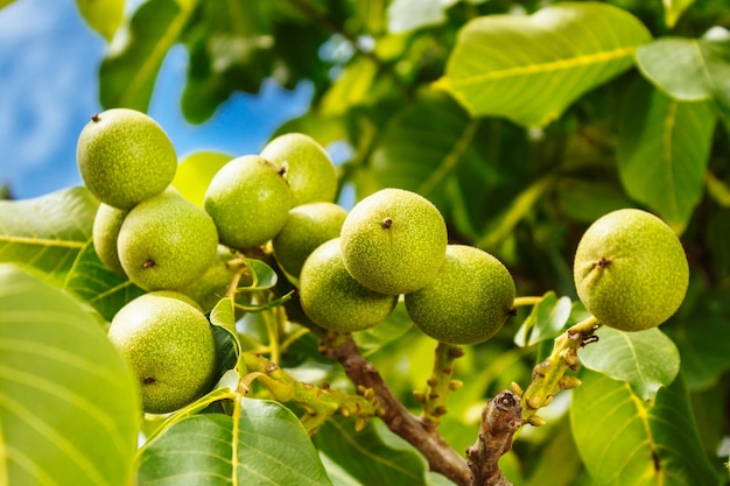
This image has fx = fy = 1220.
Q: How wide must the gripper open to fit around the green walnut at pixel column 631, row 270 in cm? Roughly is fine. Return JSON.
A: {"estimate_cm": 4}
